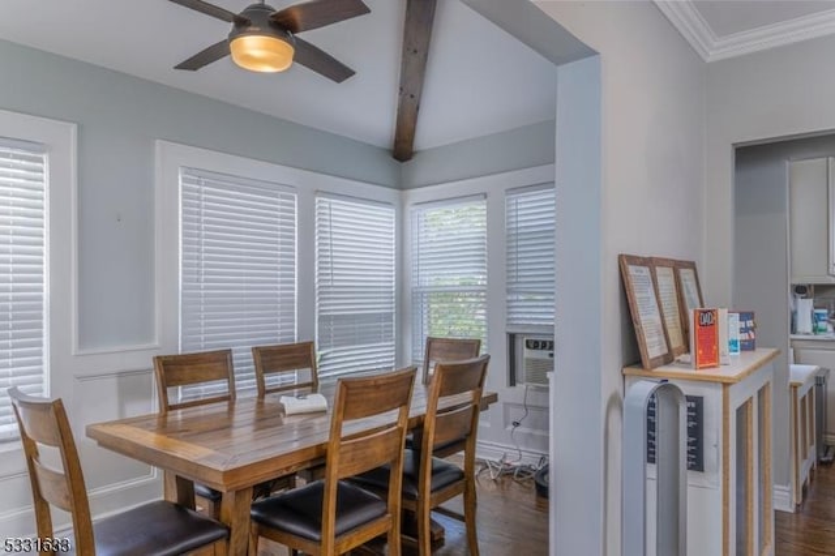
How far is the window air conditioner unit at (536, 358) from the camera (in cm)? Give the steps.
Edges: (539, 337), (538, 386)
Physical size ~ 36.4 cm
Apparent size = sqrt((539 - 538)**2 + (386 - 337)**2) = 49 px
Focal length ~ 540 px
Distance from the camera = focal length * physical size / apparent size = 540 * 36.4 / 49 = 401.1 cm
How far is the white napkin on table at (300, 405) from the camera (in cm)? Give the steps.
Edges: (282, 406), (327, 402)
Physical size ~ 20.9 cm
Apparent size = sqrt((327 - 282)**2 + (406 - 402)**2) = 45 px
Distance from the camera = focal length * physical size / apparent size = 540 * 20.9 / 45 = 250.8 cm
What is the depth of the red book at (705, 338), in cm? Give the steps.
Edges: (704, 308), (706, 368)
Physical size ~ 23.7 cm
Apparent size = sqrt((706 - 704)**2 + (368 - 308)**2) = 60 px
Distance from the camera = focal length * physical size / apparent size = 540 * 23.7 / 60 = 213.3 cm
